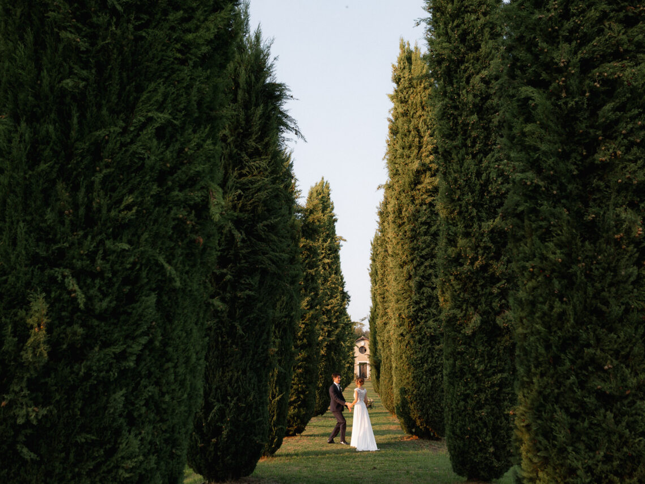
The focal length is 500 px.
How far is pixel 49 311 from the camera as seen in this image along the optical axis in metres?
3.34

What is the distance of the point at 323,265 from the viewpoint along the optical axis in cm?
2252

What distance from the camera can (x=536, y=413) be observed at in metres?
4.09

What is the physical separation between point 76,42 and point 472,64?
6764mm

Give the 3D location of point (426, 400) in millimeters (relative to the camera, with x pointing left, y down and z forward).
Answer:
(-2759, 4215, 13175)

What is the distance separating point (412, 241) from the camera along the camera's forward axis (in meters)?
13.5

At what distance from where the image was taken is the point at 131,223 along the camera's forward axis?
3692mm

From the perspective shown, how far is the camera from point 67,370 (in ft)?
10.9

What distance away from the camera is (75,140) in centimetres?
357

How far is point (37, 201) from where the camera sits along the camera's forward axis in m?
3.41

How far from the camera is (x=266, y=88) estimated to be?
9178 mm

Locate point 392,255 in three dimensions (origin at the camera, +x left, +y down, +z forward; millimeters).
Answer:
(-1977, 385, 14063)

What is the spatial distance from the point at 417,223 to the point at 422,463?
5.96 m

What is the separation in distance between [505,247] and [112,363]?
20.8 feet

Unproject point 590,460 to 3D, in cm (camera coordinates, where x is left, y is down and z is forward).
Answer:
(-203, 165, 371)

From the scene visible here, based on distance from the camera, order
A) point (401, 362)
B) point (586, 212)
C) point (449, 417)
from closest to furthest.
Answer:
point (586, 212)
point (449, 417)
point (401, 362)

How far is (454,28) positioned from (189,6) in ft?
20.0

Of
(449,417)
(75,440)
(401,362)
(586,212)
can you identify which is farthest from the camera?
(401,362)

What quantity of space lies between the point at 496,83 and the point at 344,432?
1188 cm

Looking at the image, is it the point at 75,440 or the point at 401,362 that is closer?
the point at 75,440

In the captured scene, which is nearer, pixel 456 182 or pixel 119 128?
pixel 119 128

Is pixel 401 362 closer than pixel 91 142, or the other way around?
pixel 91 142

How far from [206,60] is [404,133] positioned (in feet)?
34.0
